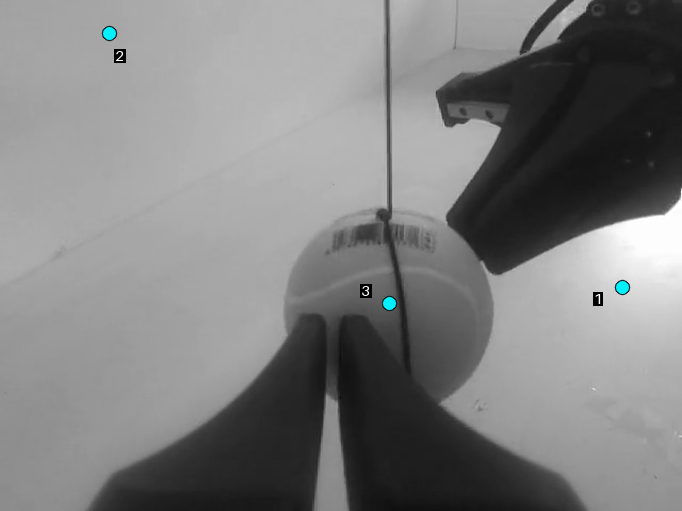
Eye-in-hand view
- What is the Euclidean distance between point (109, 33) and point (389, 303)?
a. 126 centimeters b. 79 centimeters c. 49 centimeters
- c
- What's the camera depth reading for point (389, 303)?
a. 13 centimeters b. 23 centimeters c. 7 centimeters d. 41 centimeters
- a
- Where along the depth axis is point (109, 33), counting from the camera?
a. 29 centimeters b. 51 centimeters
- b
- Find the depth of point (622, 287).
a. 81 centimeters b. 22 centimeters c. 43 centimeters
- c
